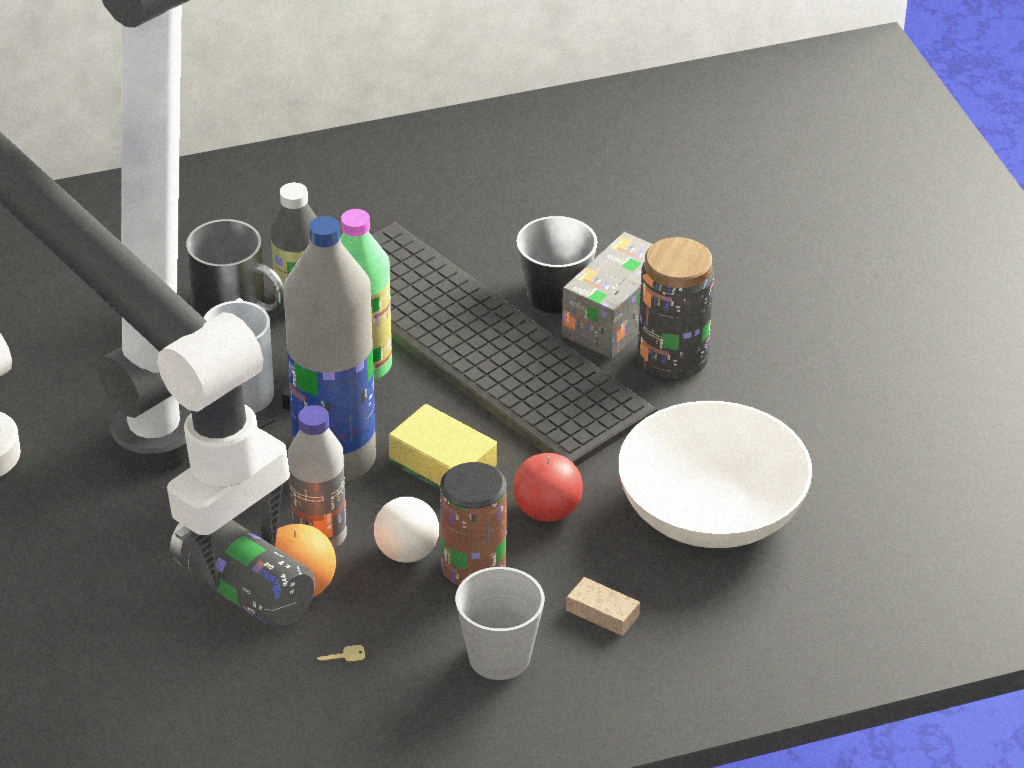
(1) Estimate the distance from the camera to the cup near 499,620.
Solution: Approximately 2.85 m.
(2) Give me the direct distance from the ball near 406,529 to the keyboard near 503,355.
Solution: Around 0.33 m.
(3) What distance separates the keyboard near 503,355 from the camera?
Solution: 3.16 m.
